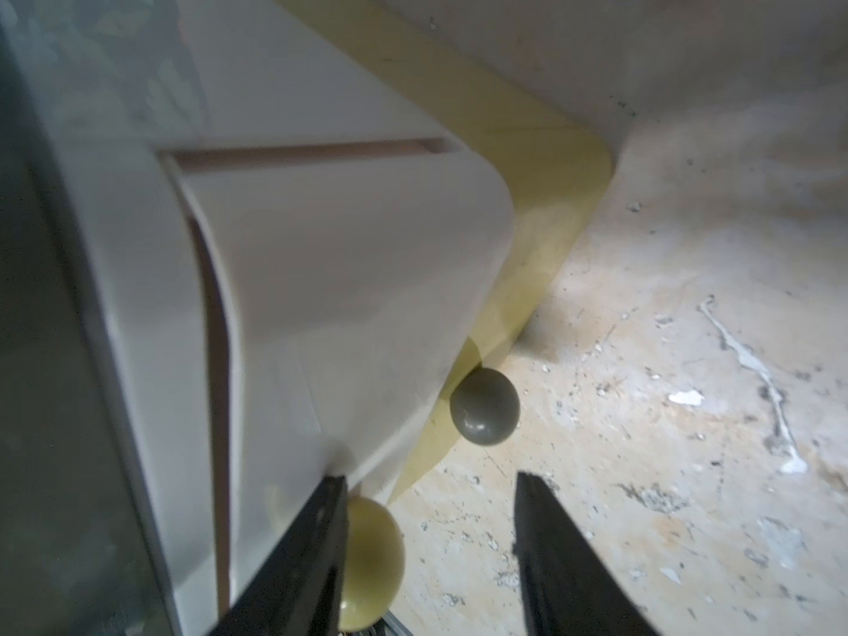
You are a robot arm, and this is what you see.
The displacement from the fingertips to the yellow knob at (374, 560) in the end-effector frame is 1.2 cm to the left, 1.8 cm down and 0.3 cm back.
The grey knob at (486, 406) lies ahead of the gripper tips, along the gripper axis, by 5.2 cm.
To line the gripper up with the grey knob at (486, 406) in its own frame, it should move 2.5 cm to the right and 2.3 cm down.
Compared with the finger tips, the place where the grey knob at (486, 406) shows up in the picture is higher.
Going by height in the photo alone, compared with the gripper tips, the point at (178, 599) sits lower.
